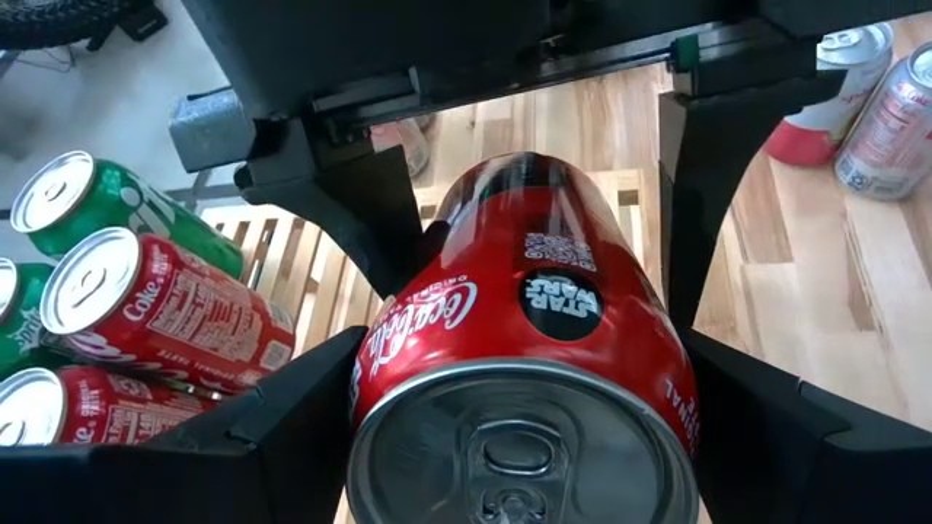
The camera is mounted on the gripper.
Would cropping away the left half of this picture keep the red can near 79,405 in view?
No
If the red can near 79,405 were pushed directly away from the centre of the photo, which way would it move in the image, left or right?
Left
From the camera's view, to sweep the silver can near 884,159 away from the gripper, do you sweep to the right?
Yes
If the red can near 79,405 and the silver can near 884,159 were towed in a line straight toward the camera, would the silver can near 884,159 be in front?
No
